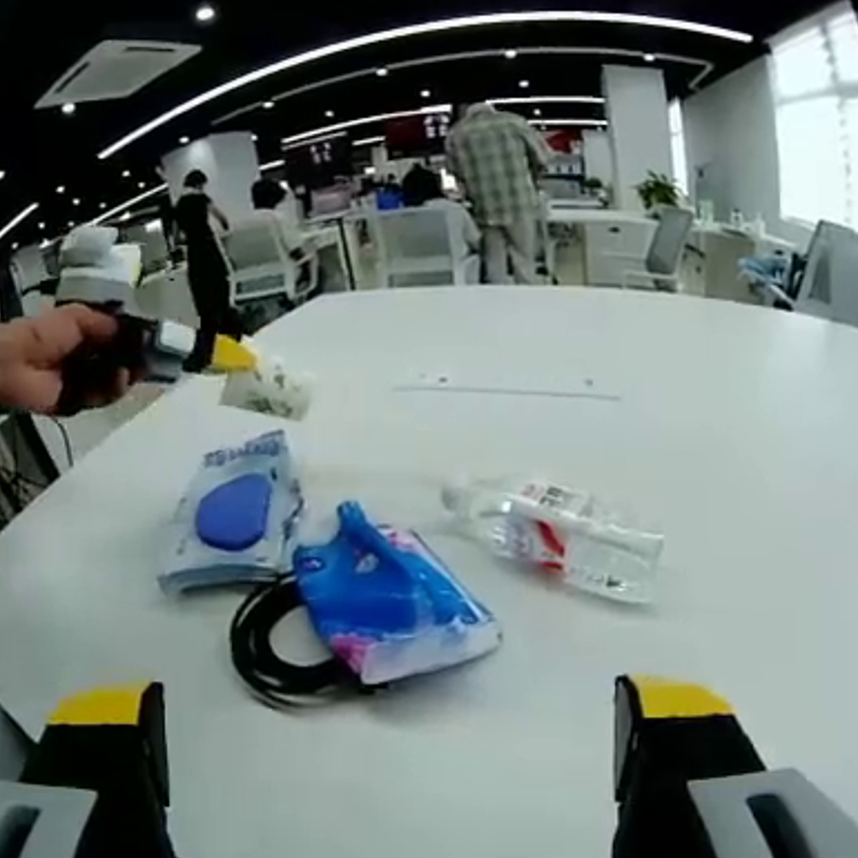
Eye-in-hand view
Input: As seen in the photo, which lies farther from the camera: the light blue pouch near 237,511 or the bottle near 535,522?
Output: The light blue pouch
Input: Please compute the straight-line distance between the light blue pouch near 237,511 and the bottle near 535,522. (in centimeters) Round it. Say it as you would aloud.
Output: Twenty-six centimetres
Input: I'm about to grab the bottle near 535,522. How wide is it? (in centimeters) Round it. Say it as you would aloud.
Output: Six centimetres
